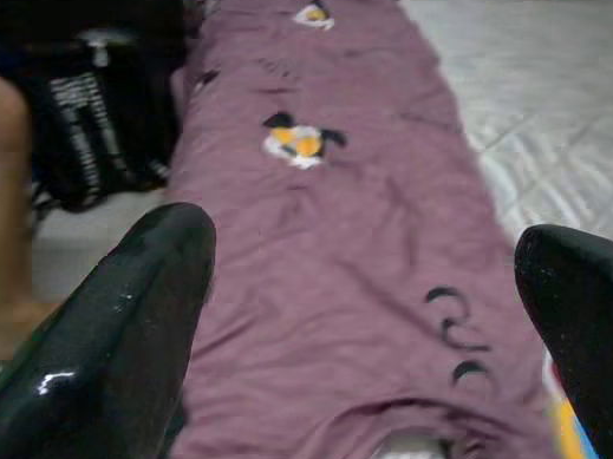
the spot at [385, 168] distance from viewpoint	64.4cm
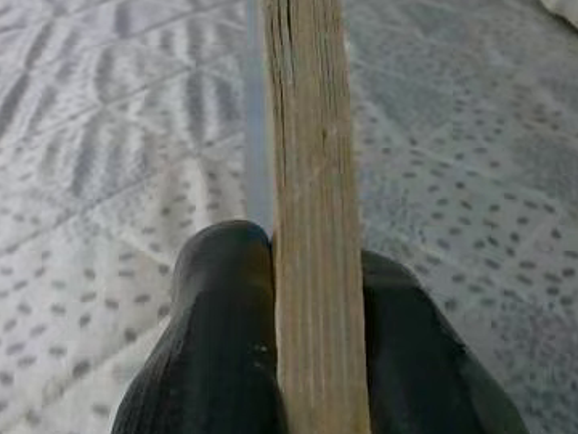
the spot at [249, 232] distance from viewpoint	8.4cm
